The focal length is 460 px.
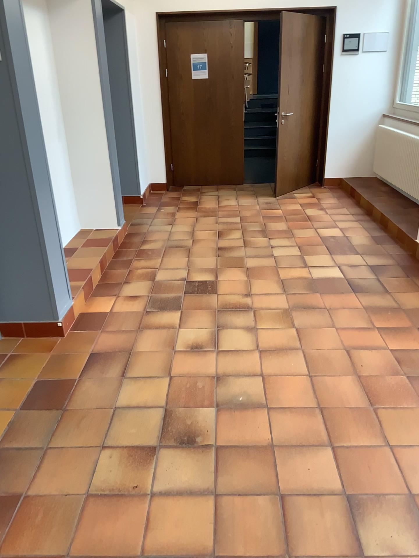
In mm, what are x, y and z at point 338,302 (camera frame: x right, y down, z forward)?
(902, 210, 3236)

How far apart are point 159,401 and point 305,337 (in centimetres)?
101

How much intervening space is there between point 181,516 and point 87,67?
369cm

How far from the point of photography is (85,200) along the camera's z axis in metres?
4.55

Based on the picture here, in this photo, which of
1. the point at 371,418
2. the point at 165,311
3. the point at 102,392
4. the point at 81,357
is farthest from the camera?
the point at 165,311

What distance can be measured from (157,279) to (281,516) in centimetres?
227

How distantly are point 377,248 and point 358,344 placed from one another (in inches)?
67.3

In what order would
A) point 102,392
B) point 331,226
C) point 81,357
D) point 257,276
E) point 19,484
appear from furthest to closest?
point 331,226, point 257,276, point 81,357, point 102,392, point 19,484

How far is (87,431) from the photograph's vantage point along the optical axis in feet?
6.97

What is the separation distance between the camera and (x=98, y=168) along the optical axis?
174 inches

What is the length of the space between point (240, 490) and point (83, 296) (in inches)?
79.0

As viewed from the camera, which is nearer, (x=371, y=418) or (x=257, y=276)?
(x=371, y=418)

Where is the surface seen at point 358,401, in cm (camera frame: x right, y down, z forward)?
(73, 63, 227)

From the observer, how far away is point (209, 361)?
2.63 metres

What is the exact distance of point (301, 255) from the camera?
4.08 m

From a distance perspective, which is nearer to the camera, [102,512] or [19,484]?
[102,512]

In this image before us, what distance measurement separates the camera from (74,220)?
14.6 ft

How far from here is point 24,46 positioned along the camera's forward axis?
8.00ft

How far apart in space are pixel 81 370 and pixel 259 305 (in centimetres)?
129

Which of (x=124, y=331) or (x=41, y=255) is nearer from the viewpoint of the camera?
(x=41, y=255)

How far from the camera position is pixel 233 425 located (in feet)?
7.02

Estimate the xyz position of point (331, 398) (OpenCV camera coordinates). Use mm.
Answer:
(607, 622, 2291)

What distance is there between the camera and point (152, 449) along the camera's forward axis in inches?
79.3
